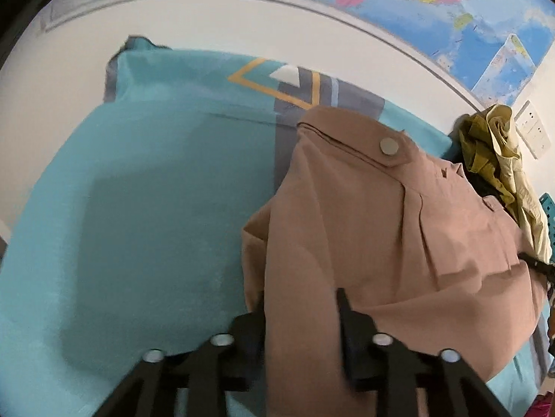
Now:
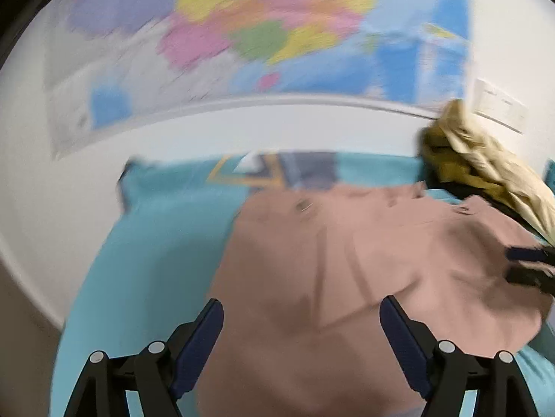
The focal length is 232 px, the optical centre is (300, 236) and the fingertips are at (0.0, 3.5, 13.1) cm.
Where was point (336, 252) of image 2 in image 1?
[412, 214]
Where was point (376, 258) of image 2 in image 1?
[441, 233]
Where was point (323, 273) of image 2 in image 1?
[402, 235]
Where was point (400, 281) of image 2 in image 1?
[457, 265]
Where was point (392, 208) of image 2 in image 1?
[446, 181]
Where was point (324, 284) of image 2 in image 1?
[404, 249]
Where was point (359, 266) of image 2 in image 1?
[429, 238]
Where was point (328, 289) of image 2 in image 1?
[407, 257]
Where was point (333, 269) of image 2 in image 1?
[410, 234]
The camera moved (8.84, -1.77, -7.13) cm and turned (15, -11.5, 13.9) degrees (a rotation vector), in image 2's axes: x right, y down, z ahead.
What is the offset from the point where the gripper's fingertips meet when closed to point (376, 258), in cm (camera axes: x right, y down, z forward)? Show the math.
In image 1: (441, 233)
Lens distortion: too large to triangulate
Estimated depth ≈ 23.1 cm
Right of the camera ≈ 8.0 cm
Down from the camera ≈ 2.3 cm
From the fingertips = (right, down, depth) - fingertips = (8.0, 2.3, 23.1) - (0.0, 3.5, 13.1) = (8.0, -1.2, 10.0) cm
Between the fingers? no
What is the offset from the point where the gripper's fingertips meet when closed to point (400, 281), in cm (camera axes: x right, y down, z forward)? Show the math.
In image 1: (457, 265)
Lens distortion: too large to triangulate
Estimated depth ≈ 21.3 cm
Right of the camera ≈ 10.0 cm
Down from the camera ≈ 4.5 cm
From the fingertips = (right, down, depth) - fingertips = (10.0, 4.5, 21.3) - (0.0, 3.5, 13.1) = (10.0, 1.0, 8.2) cm
Between the fingers? no
